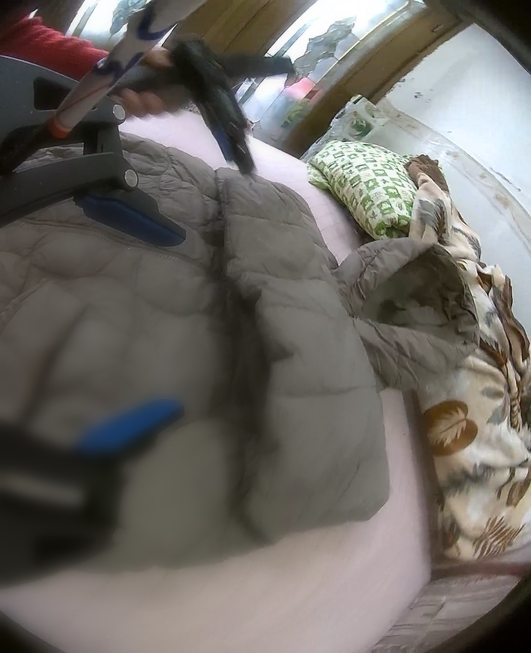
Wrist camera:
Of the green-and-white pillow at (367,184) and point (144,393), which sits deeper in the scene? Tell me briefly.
The green-and-white pillow at (367,184), by depth.

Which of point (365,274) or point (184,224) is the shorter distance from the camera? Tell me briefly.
The closer one is point (184,224).

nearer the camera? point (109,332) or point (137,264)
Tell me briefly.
Point (109,332) is in front.

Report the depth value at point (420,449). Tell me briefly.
The camera is 369 mm from point (420,449).

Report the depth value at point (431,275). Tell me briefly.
I'd estimate 369 mm.

